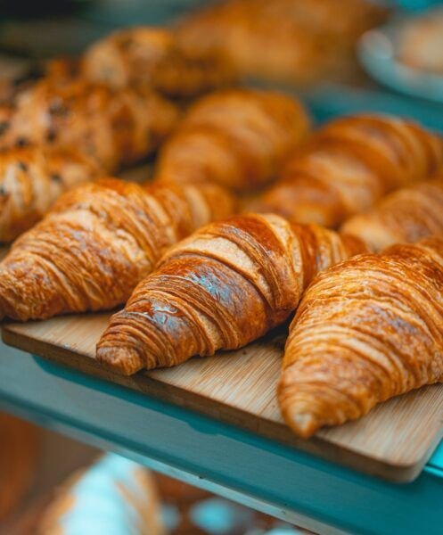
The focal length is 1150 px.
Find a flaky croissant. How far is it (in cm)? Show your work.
Location: (220, 292)
Opposite edges: (97, 356), (354, 238)
Size in the image = √((354 − 97)² + (356 − 238)²) = 283 px
Real size ≈ 13.5 cm
Distance from the camera = focal length × real size / size in the image = 1150 × 13.5 / 283 = 54.9 cm
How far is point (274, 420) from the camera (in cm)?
51.1
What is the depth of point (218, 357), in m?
0.555
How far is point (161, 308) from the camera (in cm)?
53.6
